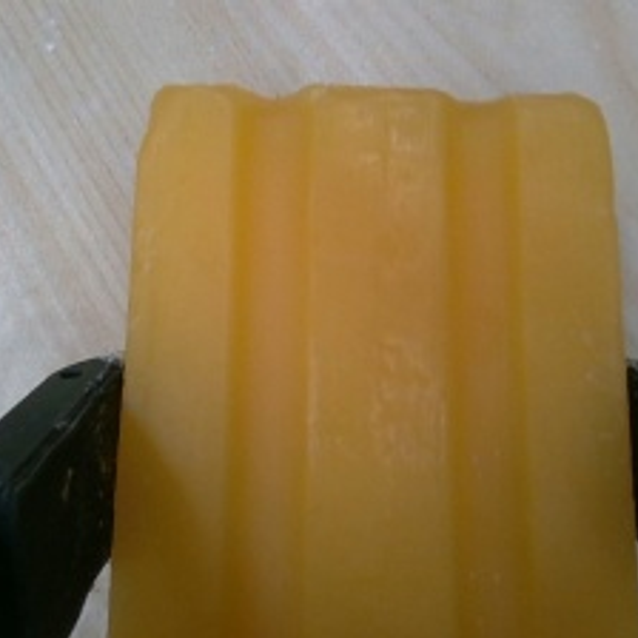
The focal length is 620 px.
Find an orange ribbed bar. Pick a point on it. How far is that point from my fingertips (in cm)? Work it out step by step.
Where the fingertips would meet: pixel (358, 377), depth ≈ 11.2 cm
Orange ribbed bar: pixel (374, 528), depth ≈ 7.4 cm
Forward = object depth − fingertip depth = 7.4 − 11.2 = -3.8 cm
Right of the fingertips ≈ -0.1 cm
Down from the fingertips ≈ 1.6 cm
Straight-line distance = √(forward² + right² + down²) = √((-3.8)² + (-0.1)² + 1.6²) = 4.1 cm
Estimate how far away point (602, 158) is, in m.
0.083
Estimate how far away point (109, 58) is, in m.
0.126
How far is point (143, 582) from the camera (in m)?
0.075
